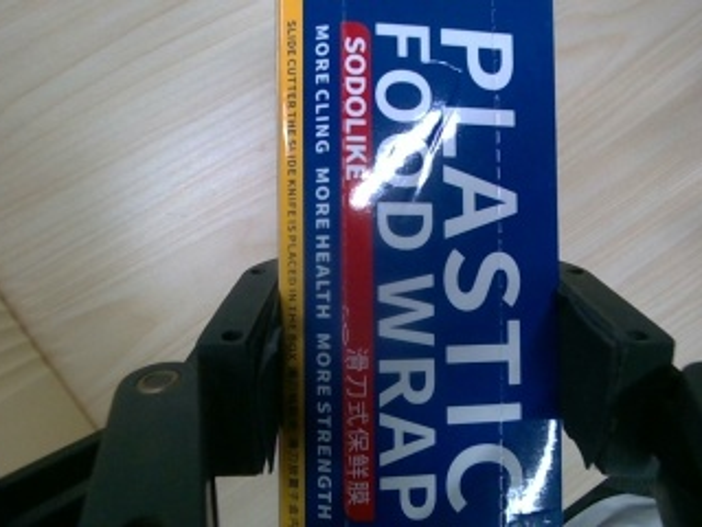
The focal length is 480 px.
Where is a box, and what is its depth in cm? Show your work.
Pixel: (420, 440)
Opposite edges: (279, 263), (556, 263)
Size in the image = 556 - 279 = 277 px
Actual size ≈ 5.2 cm
Distance = focal length × actual size / size in the image = 480 × 5.2 / 277 = 9.0 cm
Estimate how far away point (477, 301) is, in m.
0.089
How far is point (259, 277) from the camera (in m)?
0.092
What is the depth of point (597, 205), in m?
0.293
